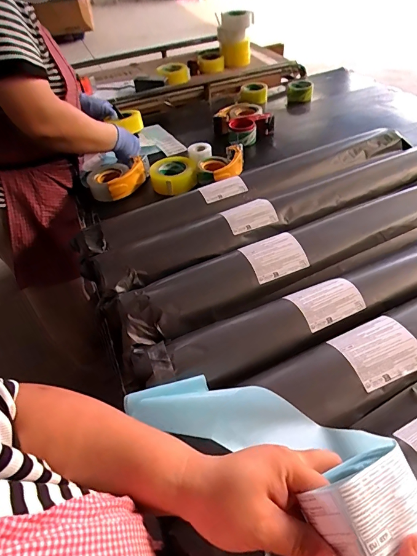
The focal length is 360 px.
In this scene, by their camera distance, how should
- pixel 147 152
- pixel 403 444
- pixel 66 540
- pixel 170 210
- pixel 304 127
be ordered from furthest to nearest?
pixel 304 127
pixel 147 152
pixel 170 210
pixel 403 444
pixel 66 540

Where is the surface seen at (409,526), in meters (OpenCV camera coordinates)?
(0.130, 0.162, 0.236)

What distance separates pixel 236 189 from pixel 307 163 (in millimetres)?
194

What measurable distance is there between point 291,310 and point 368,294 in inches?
5.07

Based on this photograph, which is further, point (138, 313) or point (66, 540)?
point (138, 313)

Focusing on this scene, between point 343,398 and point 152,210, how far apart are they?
0.517 metres

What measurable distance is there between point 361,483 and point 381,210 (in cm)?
58.3

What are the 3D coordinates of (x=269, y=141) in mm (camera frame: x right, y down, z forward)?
(196, -438, 1163)

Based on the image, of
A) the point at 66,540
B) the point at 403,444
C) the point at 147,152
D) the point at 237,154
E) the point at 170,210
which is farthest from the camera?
the point at 147,152

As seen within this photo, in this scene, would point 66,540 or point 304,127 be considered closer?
point 66,540

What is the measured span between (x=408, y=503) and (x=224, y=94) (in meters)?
1.488

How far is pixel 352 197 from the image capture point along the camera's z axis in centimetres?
76.9

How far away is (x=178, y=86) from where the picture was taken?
1401mm

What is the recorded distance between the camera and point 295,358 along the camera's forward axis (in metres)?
0.513

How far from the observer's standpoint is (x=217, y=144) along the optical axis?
4.150ft

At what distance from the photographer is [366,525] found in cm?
23.0

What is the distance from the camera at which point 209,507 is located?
0.257 m

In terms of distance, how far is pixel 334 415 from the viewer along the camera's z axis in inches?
17.91

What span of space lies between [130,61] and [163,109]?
0.471 meters

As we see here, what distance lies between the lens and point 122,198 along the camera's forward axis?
0.982m

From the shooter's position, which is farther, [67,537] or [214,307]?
[214,307]

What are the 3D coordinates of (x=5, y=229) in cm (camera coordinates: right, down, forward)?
(-55.7, -13.4, 99.7)

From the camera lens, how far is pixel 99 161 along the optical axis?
3.663 feet
